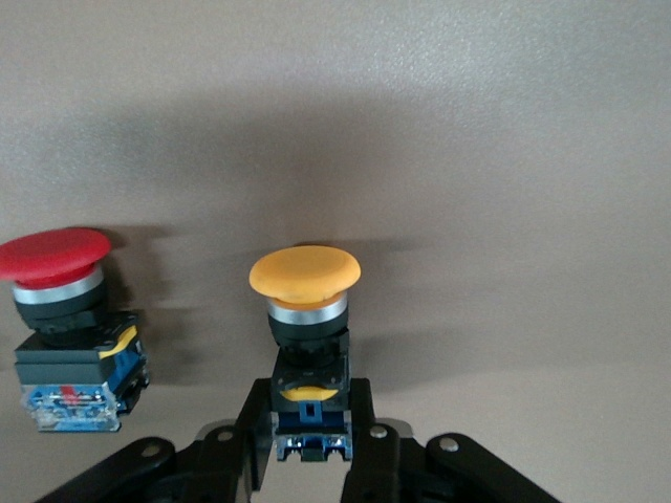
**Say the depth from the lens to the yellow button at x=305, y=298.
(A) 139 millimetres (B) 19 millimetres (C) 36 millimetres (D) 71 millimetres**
A

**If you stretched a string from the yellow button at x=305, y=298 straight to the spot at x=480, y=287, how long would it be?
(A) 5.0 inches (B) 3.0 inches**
B

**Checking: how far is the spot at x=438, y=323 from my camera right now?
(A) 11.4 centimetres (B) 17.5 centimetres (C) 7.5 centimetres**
B

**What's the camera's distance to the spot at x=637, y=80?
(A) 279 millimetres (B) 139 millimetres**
B

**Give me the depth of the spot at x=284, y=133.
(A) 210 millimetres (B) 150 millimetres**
B

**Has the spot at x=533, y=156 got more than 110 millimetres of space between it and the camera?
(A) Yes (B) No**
A

